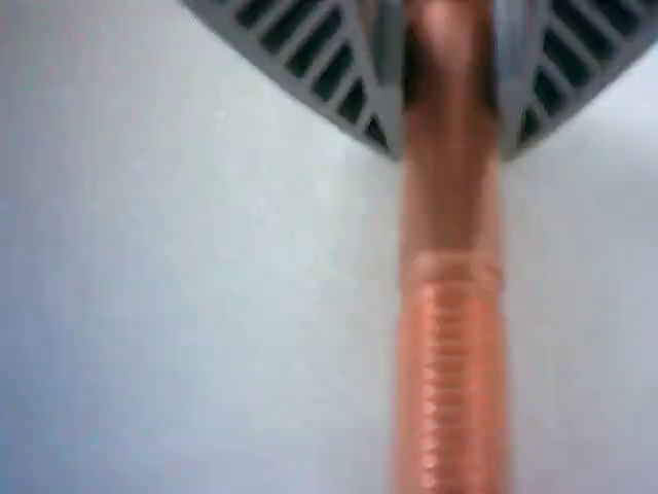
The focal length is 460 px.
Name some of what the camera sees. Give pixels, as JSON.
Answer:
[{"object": "paper sheet", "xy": [155, 310]}, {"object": "copper bolt", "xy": [449, 310]}]

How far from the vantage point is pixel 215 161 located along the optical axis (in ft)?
0.37

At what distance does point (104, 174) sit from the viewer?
0.12 meters

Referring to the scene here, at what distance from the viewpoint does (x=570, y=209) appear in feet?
0.37

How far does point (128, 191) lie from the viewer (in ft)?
0.39

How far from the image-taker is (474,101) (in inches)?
3.51

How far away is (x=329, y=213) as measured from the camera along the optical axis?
121 millimetres

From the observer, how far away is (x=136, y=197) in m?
0.12
